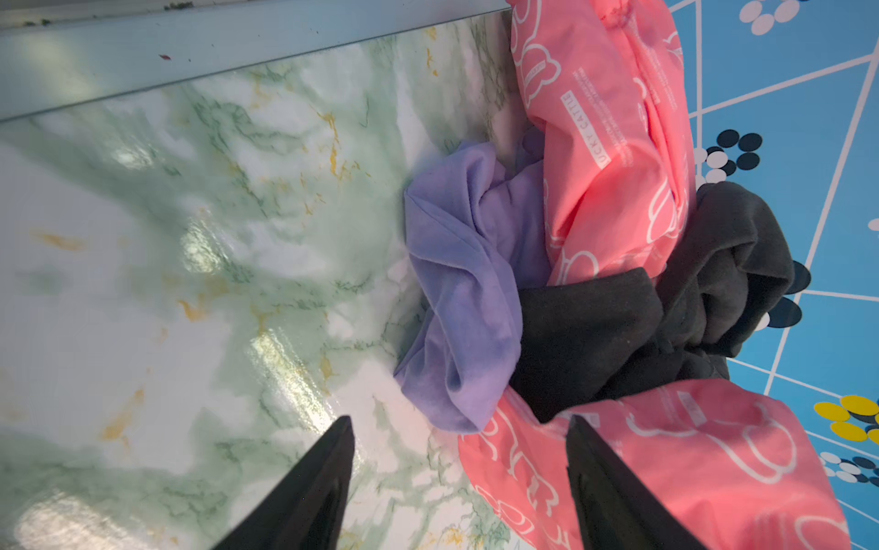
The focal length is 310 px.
In a list sorted by increasing x-coordinate, would an object exactly at the image centre come before or after the coral-pink cloth seen at x=715, y=445? -> before
If this picture were projected onto a translucent screen, which side would the coral-pink cloth seen at x=715, y=445 be on for someone watching from behind it: right or left? -> left
